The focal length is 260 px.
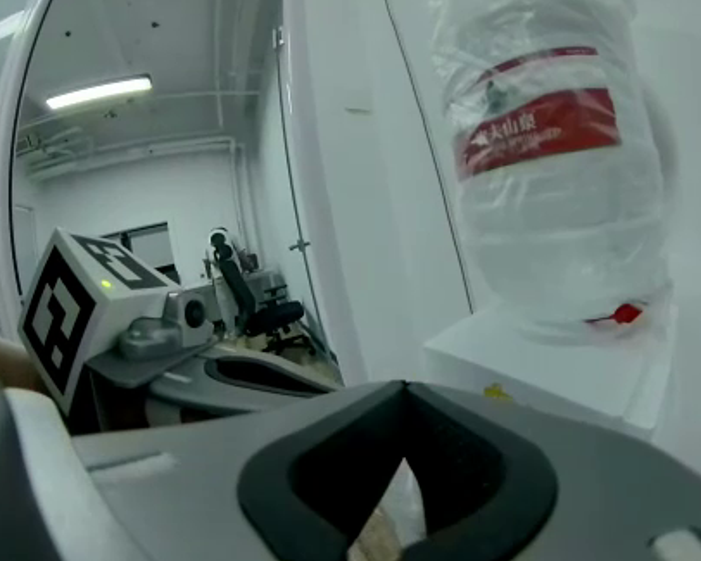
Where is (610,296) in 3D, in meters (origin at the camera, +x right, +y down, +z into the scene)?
(0.250, 0.022, 0.177)

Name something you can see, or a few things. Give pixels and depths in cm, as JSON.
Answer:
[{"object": "bottle", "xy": [549, 151], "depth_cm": 16.0}]

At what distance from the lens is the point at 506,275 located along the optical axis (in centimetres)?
25.2

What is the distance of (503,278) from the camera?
260 mm

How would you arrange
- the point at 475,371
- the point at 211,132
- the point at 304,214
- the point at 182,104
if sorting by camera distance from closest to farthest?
1. the point at 475,371
2. the point at 304,214
3. the point at 182,104
4. the point at 211,132

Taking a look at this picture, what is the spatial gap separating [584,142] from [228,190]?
14.189ft

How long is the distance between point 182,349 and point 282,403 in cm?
6.9

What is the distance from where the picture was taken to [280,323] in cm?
235.0

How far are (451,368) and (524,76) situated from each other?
13.17 inches

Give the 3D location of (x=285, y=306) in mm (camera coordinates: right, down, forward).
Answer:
(-595, 239, 2420)

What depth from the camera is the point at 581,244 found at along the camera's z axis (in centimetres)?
17.1

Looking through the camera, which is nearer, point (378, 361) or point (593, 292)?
point (593, 292)

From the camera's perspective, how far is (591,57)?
0.374 ft

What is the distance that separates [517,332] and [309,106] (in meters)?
0.795

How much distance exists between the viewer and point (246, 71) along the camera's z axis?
2579 mm

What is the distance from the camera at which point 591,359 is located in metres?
0.184

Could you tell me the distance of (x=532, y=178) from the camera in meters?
0.180

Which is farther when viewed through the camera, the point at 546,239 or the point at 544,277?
the point at 544,277
